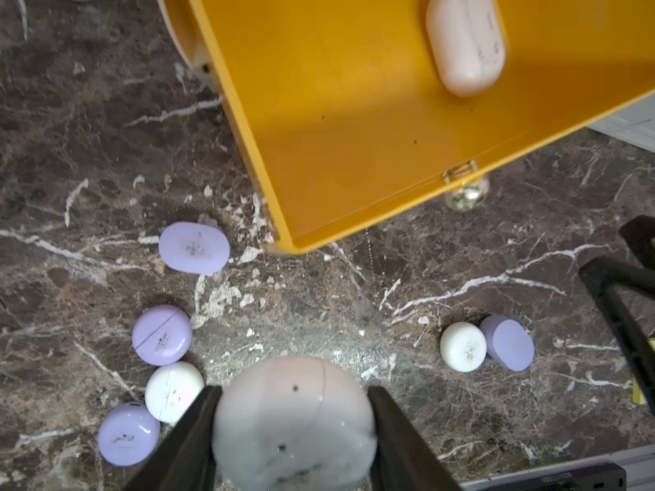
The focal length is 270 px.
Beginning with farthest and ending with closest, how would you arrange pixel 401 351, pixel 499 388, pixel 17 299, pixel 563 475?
pixel 563 475
pixel 499 388
pixel 401 351
pixel 17 299

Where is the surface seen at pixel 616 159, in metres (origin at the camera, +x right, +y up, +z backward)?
(0.357, 0.101, -0.391)

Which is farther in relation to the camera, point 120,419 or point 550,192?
point 550,192

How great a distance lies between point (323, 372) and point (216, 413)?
0.108ft

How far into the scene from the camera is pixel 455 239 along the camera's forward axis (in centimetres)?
32.8

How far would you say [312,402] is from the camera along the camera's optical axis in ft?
0.237

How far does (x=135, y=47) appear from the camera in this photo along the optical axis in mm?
226

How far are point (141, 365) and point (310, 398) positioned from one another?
0.800 feet

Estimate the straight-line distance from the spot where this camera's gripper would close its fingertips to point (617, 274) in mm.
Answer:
175

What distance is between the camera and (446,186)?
13.5 centimetres

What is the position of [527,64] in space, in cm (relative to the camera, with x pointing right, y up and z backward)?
(13.2, 11.4, -20.2)

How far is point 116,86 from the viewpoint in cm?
22.3

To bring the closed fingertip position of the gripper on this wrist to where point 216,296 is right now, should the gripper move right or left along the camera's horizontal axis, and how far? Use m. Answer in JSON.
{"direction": "left", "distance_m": 0.096}

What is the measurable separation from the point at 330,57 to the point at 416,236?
19.5cm

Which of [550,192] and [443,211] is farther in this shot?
[550,192]

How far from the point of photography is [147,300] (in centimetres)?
23.6

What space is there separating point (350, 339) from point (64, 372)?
0.268 m

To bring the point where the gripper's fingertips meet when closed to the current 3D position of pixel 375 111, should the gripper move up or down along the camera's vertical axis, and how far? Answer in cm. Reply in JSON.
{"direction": "up", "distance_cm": 13.3}

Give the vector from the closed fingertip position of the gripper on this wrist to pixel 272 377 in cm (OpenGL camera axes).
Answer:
(-0.4, 1.6, 1.9)

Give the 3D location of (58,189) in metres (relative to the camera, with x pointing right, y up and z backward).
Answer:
(-0.234, 0.046, -0.212)

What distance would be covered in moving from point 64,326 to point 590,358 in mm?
591

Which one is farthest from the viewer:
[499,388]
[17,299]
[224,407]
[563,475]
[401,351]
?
[563,475]

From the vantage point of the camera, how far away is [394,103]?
190 mm

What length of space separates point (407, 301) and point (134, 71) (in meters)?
0.340

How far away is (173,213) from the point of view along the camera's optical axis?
0.240 metres

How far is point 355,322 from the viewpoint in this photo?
296 mm

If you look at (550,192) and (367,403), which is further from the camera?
(550,192)
